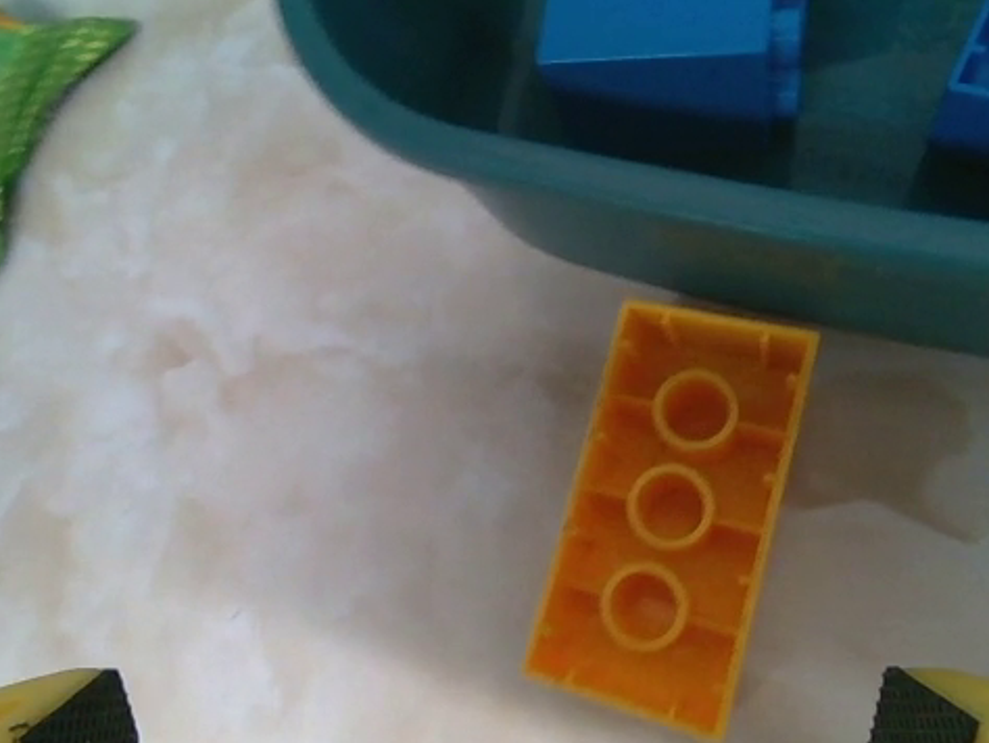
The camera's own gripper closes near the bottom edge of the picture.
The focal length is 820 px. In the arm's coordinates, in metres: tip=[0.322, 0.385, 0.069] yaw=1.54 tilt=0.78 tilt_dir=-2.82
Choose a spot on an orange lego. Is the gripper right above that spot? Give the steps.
Orange lego: pixel (641, 631)
Where the gripper would land: (580, 689)
Error right in the image ≈ 0.009 m
Error up in the image ≈ 0.009 m
Image right, in the arm's axes = (cos(yaw), sin(yaw)) = (cos(1.54), sin(1.54)) = (0.031, 1.000)
Image up, in the arm's axes = (-sin(yaw), cos(yaw)) = (-1.000, 0.031)
Move = error right · image right + error up · image up = 0.009 · (0.031, 1.000) + 0.009 · (-1.000, 0.031) = (-0.009, 0.009) m
Target = tip + move = (0.322, 0.385) + (-0.009, 0.009) = (0.313, 0.394) m
Length of the move = √((-0.009)² + 0.009²) = 0.013 m
Lined up (within 0.02 m)? 0.013 < 0.02, so yes
